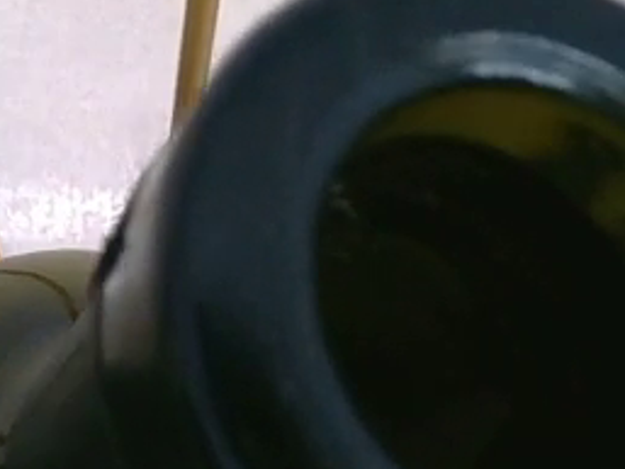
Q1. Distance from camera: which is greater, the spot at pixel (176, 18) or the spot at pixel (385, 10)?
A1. The spot at pixel (176, 18)

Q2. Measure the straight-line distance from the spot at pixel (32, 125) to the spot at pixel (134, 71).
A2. About 0.040 m

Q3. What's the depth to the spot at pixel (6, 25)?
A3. About 0.310 m

